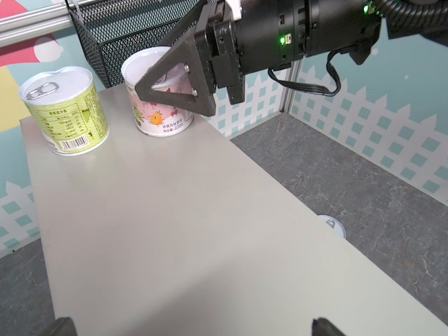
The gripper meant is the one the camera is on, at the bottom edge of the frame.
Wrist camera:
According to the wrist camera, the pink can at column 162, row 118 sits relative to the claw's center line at 43 mm up.
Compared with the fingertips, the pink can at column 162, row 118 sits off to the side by 28 mm to the left.
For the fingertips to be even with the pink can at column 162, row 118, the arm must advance 215 mm.
